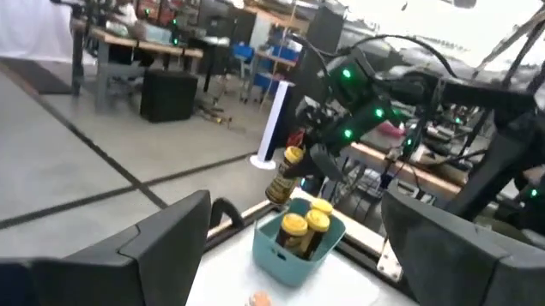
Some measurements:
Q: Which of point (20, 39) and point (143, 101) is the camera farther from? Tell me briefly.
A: Point (20, 39) is the more distant one.
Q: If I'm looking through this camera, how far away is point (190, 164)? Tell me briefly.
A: Depth: 2.70m.
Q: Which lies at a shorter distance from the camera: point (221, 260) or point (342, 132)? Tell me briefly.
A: Point (342, 132) is closer.
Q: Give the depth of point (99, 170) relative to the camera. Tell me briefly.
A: 2.17m.
